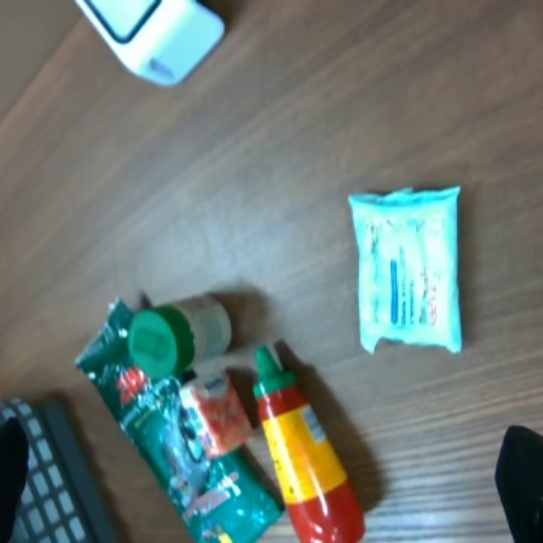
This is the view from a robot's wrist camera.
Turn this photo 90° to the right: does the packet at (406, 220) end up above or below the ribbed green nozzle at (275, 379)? below
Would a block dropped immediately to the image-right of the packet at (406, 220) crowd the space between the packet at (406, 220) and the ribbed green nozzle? no
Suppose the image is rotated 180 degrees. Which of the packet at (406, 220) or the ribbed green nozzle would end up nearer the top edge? the ribbed green nozzle
